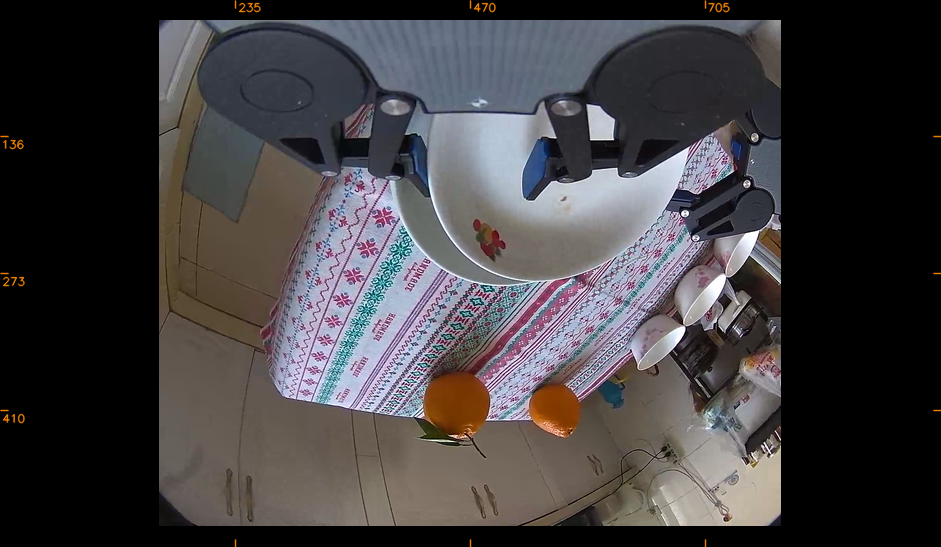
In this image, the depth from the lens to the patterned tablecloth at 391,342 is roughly 0.278 m.
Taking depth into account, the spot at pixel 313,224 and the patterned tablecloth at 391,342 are 0.141 m apart.
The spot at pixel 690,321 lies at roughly 0.404 m from the camera.
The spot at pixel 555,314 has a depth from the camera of 0.330 m.
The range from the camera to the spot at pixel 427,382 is 0.339 m.
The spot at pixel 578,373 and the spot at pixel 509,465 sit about 0.891 m from each other.
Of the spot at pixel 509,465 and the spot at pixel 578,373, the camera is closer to the spot at pixel 578,373.
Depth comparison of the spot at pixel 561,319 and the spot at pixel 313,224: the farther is the spot at pixel 561,319.
